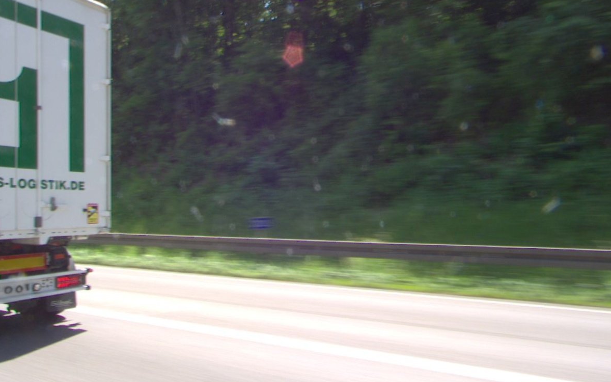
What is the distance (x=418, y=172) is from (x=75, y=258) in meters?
10.8

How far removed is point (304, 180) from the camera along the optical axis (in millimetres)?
17076

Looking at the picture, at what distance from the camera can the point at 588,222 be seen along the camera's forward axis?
37.5ft

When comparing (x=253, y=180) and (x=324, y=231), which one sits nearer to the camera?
(x=324, y=231)

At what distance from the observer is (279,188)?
17756 mm

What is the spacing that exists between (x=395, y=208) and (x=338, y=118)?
6.64 meters

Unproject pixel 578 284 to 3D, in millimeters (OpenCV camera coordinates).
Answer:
(4682, 1552, 9077)

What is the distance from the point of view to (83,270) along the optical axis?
18.9 ft

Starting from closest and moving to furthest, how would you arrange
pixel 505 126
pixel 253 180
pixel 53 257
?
pixel 53 257 < pixel 505 126 < pixel 253 180

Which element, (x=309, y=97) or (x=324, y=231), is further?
(x=309, y=97)

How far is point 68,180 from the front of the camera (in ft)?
17.7

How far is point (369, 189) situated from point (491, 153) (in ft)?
12.4

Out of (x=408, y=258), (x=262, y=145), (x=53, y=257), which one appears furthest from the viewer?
(x=262, y=145)

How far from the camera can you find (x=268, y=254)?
12.8 meters

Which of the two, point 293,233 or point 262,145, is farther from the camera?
point 262,145

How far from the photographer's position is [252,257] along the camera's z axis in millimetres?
12721

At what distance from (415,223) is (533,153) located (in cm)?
427

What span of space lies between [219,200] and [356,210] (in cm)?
532

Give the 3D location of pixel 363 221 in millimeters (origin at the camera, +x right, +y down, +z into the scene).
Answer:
(1511, 796, 13624)

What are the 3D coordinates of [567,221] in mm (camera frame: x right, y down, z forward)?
(5666, 654, 11433)

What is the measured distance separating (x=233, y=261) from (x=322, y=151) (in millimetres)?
7482

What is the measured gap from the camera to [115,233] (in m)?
5.99

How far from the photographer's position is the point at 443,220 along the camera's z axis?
1271 cm
